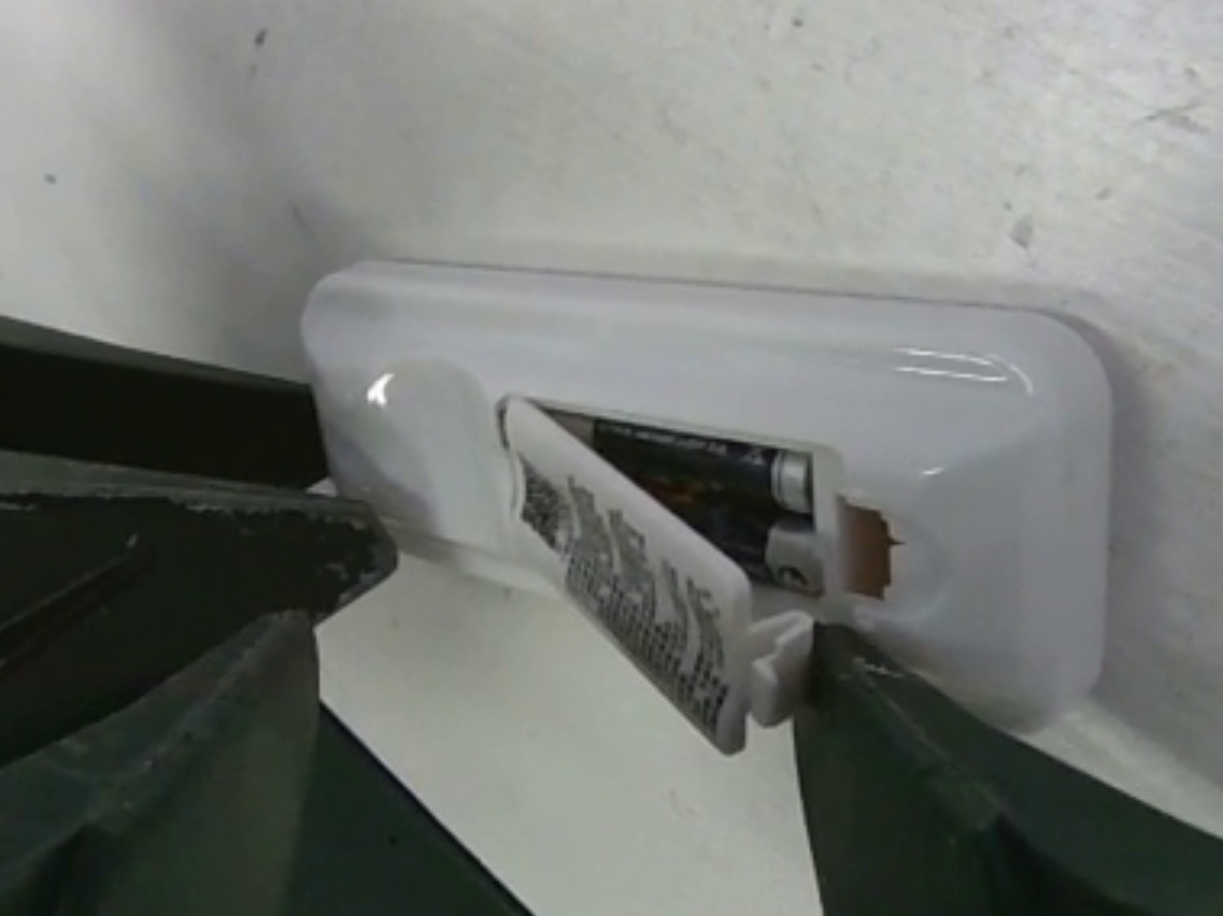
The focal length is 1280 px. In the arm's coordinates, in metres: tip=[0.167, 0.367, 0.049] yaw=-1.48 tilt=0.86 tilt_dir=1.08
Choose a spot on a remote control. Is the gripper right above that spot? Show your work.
Remote control: pixel (847, 378)
Going straight down, the gripper lands at: (600, 619)
Gap right in the picture ≈ 0.020 m
Gap up in the picture ≈ 0.030 m
Picture right, in the arm's axes = (cos(yaw), sin(yaw)) = (cos(-1.48), sin(-1.48)) = (0.091, -0.996)
Picture up, in the arm's axes = (-sin(yaw), cos(yaw)) = (0.996, 0.091)
Move = gap right × picture right + gap up × picture up = 0.020 × (0.091, -0.996) + 0.030 × (0.996, 0.091) = (0.032, -0.017) m
Goal = tip + move = (0.167, 0.367) + (0.032, -0.017) = (0.199, 0.350) m
Length of the move = √(0.032² + (-0.017)²) = 0.036 m
Lined up (within 0.02 m)? 0.036 ≥ 0.02, so no
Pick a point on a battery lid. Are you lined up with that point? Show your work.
Battery lid: pixel (634, 575)
Going straight down, the gripper lands at: (600, 619)
Gap right in the picture ≈ 0.007 m
Gap up in the picture ≈ 0.008 m
Picture right, in the arm's axes = (cos(yaw), sin(yaw)) = (cos(-1.48), sin(-1.48)) = (0.091, -0.996)
Picture up, in the arm's axes = (-sin(yaw), cos(yaw)) = (0.996, 0.091)
Move = gap right × picture right + gap up × picture up = 0.007 × (0.091, -0.996) + 0.008 × (0.996, 0.091) = (0.009, -0.006) m
Goal = tip + move = (0.167, 0.367) + (0.009, -0.006) = (0.176, 0.361) m
Length of the move = √(0.009² + (-0.006)²) = 0.011 m
Lined up (within 0.02 m)? 0.011 < 0.02, so yes
